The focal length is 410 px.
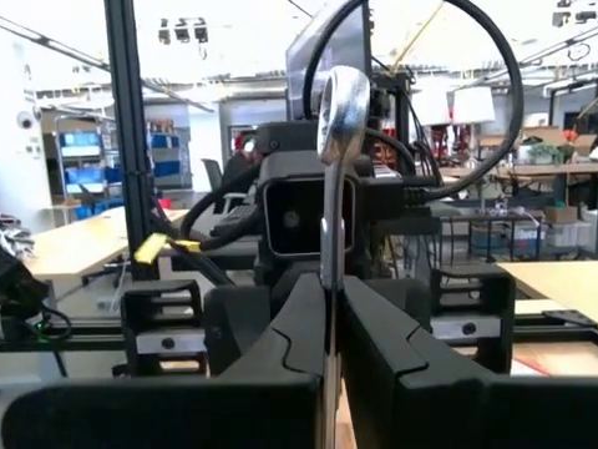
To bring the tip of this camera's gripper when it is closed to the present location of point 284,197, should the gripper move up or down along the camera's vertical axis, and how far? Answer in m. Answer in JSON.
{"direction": "up", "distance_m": 0.032}

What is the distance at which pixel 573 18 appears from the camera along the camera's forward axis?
4020mm

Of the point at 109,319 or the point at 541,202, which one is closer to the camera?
the point at 109,319

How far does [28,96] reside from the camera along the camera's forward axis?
3484 mm

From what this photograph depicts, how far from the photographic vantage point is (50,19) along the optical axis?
11.039 ft

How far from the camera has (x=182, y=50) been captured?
4278 millimetres

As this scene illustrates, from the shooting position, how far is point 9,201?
3429mm

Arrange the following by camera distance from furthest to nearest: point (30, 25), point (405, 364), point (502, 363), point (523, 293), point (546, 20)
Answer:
point (546, 20)
point (30, 25)
point (523, 293)
point (502, 363)
point (405, 364)

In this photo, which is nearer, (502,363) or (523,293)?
(502,363)

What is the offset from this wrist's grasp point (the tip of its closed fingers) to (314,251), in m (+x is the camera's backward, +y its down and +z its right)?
(-0.098, -0.005, -0.002)

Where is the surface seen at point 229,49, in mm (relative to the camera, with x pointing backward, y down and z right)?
(-4319, -1874, -741)

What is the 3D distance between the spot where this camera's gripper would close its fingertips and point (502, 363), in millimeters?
134

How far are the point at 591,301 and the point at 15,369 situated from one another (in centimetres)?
268.7

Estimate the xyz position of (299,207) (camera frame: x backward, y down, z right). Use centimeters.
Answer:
(-19.9, -0.8, 0.0)

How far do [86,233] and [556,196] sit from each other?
118.00 inches

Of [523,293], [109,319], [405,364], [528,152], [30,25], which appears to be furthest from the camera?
[30,25]

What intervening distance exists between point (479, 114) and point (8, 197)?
3748 millimetres

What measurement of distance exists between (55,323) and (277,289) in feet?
2.311

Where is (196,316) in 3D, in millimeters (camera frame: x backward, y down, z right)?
(-199, 45, -51)

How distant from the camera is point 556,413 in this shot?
0.035 metres

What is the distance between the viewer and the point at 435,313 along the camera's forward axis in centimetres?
19.8

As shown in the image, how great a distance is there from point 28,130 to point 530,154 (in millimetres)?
3936

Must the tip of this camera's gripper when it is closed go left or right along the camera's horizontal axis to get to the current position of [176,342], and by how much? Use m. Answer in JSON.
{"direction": "left", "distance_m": 0.069}

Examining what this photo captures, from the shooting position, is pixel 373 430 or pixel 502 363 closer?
pixel 373 430

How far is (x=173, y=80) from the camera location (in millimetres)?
4346

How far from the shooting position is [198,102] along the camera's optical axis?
14.531 ft

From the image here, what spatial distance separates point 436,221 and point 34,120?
3805mm
